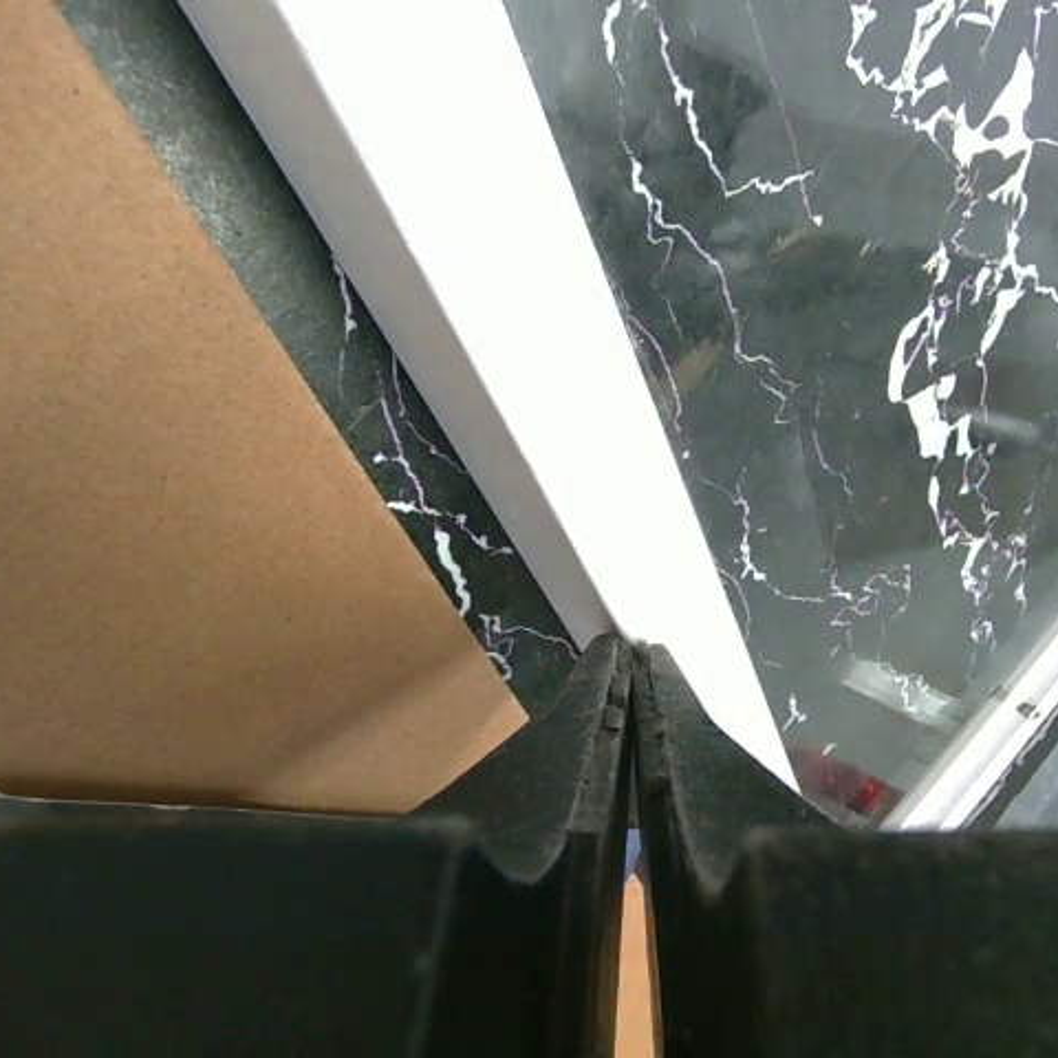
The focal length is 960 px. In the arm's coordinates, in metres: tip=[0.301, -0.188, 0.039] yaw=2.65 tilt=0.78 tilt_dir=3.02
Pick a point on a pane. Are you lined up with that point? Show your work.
Pane: at (955, 214)
Where the gripper would land, going straight down: (541, 586)
Gap right in the picture ≈ 0.111 m
Gap up in the picture ≈ 0.040 m
Picture right, in the arm's axes = (cos(yaw), sin(yaw)) = (cos(2.65), sin(2.65)) = (-0.882, 0.472)
Picture up, in the arm's axes = (-sin(yaw), cos(yaw)) = (-0.472, -0.882)
Move = gap right · picture right + gap up · picture up = 0.111 · (-0.882, 0.472) + 0.040 · (-0.472, -0.882) = (-0.117, 0.017) m
Target = tip + move = (0.301, -0.188) + (-0.117, 0.017) = (0.184, -0.171) m
Length of the move = √((-0.117)² + 0.017²) = 0.118 m
Lined up (within 0.02 m)? 0.118 ≥ 0.02, so no
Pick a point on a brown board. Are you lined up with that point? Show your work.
Brown board: at (73, 556)
Where the gripper would land, going straight down: (541, 586)
Gap right in the picture ≈ -0.064 m
Gap up in the picture ≈ 0.038 m
Picture right, in the arm's axes = (cos(yaw), sin(yaw)) = (cos(2.65), sin(2.65)) = (-0.882, 0.472)
Picture up, in the arm's axes = (-sin(yaw), cos(yaw)) = (-0.472, -0.882)
Move = gap right · picture right + gap up · picture up = -0.064 · (-0.882, 0.472) + 0.038 · (-0.472, -0.882) = (0.039, -0.064) m
Target = tip + move = (0.301, -0.188) + (0.039, -0.064) = (0.340, -0.252) m
Length of the move = √(0.039² + (-0.064)²) = 0.075 m
Lined up (within 0.02 m)? 0.075 ≥ 0.02, so no
